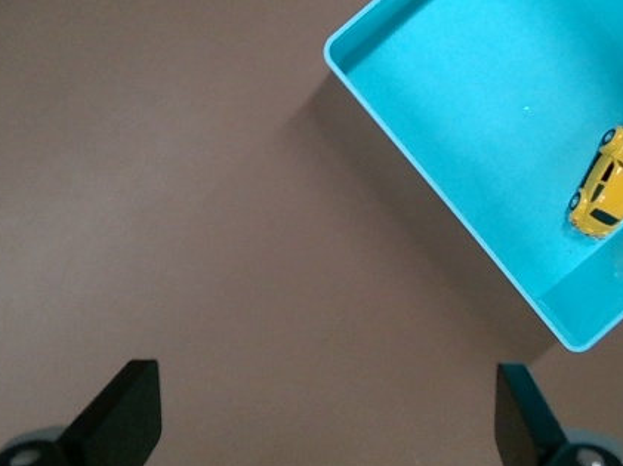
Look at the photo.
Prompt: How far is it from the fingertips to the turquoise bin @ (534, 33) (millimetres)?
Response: 444

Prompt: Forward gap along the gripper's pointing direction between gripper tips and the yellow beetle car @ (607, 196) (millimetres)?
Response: 350

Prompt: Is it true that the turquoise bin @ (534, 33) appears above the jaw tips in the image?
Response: yes

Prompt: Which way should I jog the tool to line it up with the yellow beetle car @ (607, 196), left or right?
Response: right

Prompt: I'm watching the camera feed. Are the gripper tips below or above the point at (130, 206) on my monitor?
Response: below

